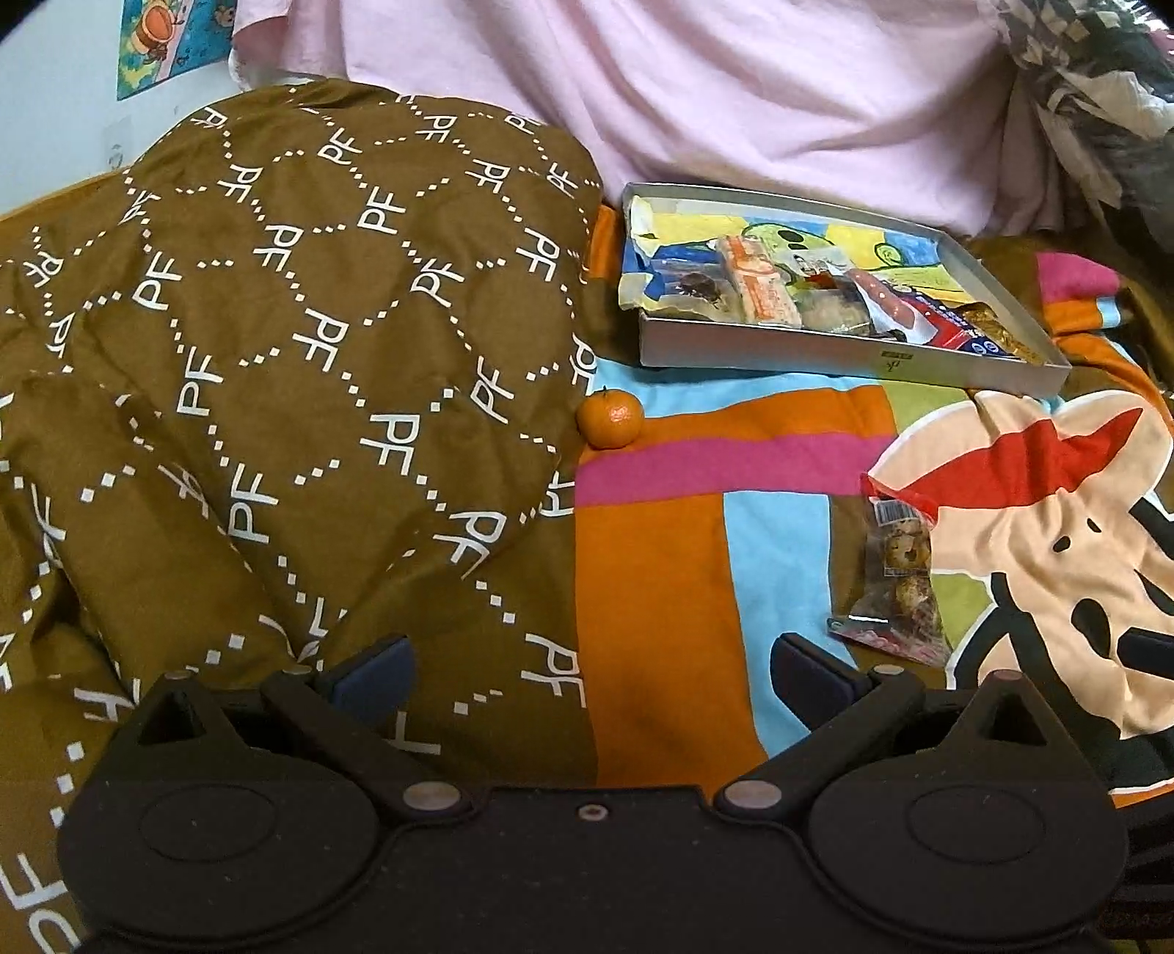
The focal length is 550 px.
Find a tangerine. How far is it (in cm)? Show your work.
Location: (609, 419)
Opposite edges: (576, 419), (643, 419)
Span in pixels = 643 - 576 = 67 px
True span ≈ 3.8 cm
Distance = focal length · true span / span in pixels = 550 · 3.8 / 67 = 31.2 cm
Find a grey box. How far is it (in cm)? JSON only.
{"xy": [670, 343], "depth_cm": 31.7}
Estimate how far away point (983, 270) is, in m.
0.403
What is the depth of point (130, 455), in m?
0.143
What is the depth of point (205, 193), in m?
0.232
